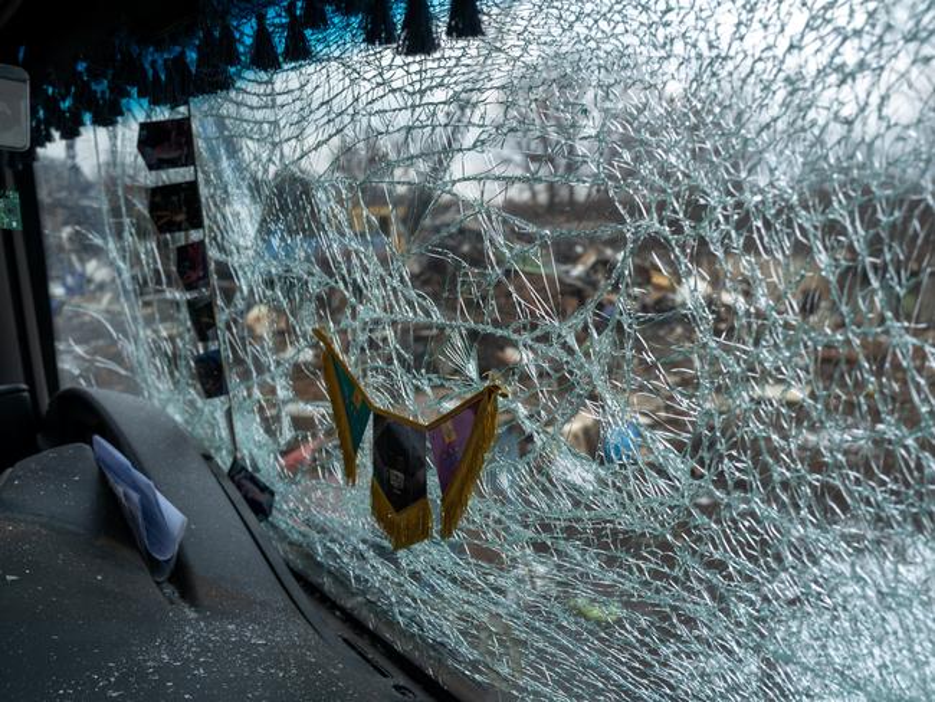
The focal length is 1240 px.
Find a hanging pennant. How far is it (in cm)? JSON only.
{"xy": [344, 406], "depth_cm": 112.7}
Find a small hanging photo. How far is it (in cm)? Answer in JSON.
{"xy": [166, 144], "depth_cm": 136.0}
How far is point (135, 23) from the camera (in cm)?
125.4
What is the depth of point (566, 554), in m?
0.96
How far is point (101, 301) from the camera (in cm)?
166.3
